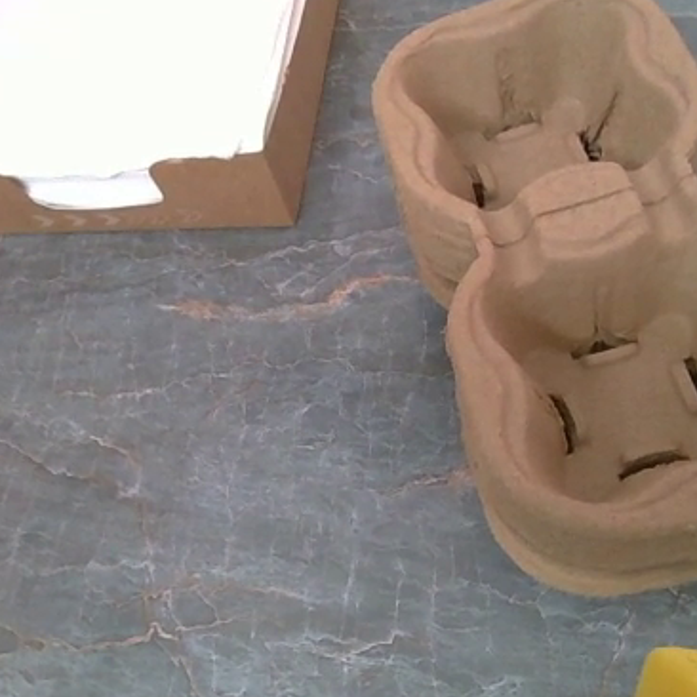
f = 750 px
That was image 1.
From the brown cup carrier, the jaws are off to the left as seen in the photo.
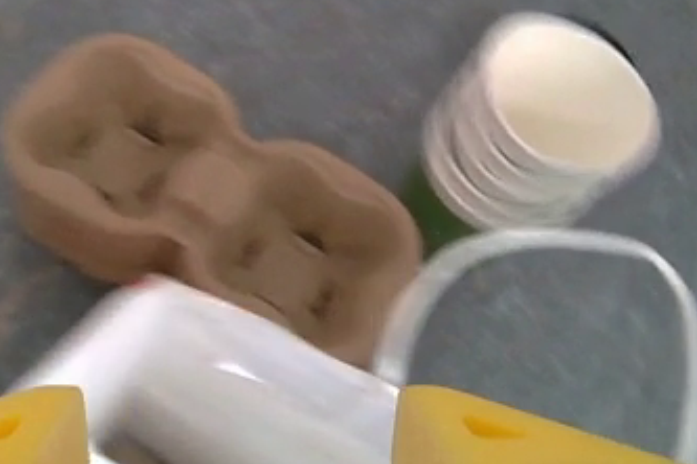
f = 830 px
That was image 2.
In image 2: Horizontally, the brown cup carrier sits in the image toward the left.
